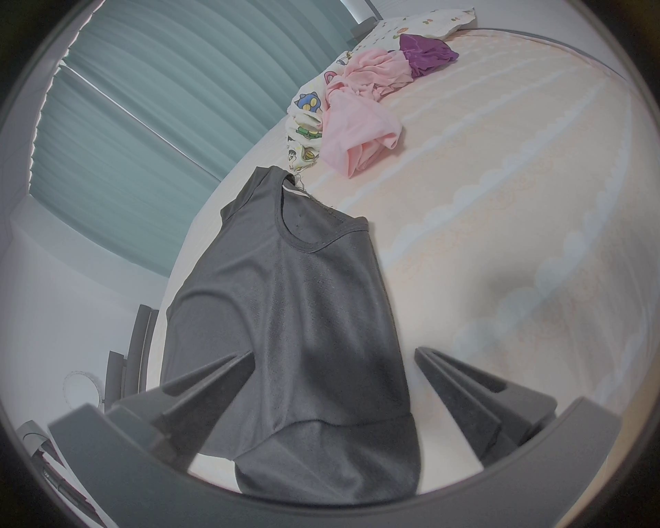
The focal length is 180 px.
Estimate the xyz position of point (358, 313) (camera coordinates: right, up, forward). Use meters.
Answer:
(0.018, -0.032, 0.112)

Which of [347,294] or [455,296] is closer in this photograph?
[455,296]

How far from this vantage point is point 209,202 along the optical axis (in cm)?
94.3

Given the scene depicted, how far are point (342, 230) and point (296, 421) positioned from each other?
14.7cm

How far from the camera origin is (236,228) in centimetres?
32.7

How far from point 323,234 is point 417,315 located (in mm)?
106

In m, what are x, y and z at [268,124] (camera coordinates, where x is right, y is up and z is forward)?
(-0.481, 1.107, 1.136)

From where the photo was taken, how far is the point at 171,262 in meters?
1.812

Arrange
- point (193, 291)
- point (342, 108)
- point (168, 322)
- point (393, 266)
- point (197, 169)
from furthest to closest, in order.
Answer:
point (197, 169), point (168, 322), point (193, 291), point (342, 108), point (393, 266)

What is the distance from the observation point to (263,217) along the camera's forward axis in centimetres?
26.9

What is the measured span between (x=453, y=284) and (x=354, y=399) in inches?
3.45

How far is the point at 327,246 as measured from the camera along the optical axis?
0.153 metres

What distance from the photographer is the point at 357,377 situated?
92mm

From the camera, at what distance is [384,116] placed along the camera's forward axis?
157 millimetres

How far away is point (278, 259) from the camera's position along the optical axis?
0.631 feet

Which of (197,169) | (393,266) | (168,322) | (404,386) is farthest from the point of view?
(197,169)

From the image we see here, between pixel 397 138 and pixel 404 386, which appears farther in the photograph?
pixel 397 138

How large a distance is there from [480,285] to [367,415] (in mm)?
95

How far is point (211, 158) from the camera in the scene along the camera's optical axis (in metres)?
1.182

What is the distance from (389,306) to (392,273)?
24 millimetres

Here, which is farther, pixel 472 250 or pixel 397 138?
pixel 397 138

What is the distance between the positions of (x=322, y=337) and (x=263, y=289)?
0.099 metres

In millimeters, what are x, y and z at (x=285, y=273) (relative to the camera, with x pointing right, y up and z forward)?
(-44, -8, 175)
